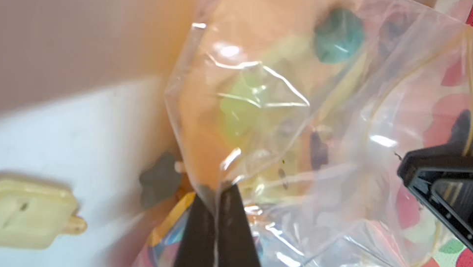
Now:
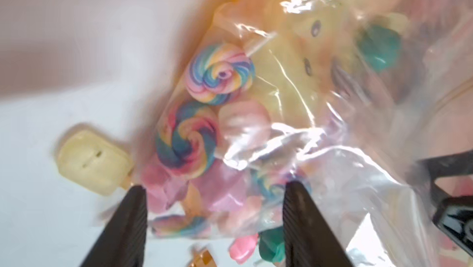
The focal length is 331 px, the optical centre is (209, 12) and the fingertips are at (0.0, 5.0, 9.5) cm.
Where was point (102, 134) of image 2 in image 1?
[29, 179]
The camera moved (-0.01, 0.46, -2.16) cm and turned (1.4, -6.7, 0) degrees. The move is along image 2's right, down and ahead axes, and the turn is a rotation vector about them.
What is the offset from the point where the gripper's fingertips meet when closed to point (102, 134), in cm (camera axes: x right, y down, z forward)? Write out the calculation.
Same point in image 1: (29, 179)
Lens distortion: small
Without the rotation = (29, 179) rotated by (-1.4, 6.7, 0) degrees = (75, 180)
Shift in y = 180 - 134 = 46 px
Pixels from centre = 180 - 12 = 168 px
Depth = (focal length · move down - pixels from centre · move ahead) / shift = (331 · 0.46 - 168 · (-2.16)) / 46 = (152.26 - (-362.88)) / 46 = 515.14 / 46 = 11.2 cm
Right of the camera ≈ -3.6 cm
Down from the camera ≈ 3.9 cm
Offset = (right, down, depth) - fingertips = (-3.6, 3.9, 11.2) - (0.0, 5.0, 9.5) = (-3.6, -1.1, 1.7) cm
If I closed now, would that point be between the fingertips? no
